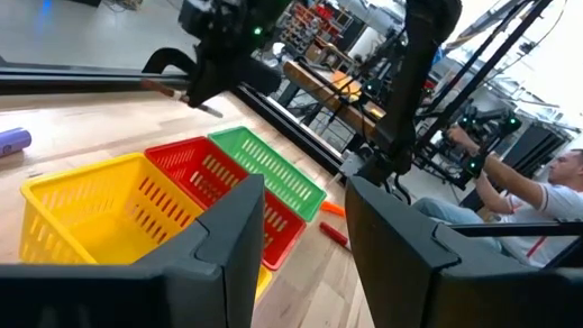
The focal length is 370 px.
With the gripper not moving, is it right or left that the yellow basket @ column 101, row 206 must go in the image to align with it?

Right.

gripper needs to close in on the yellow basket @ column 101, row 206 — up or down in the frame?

Down.

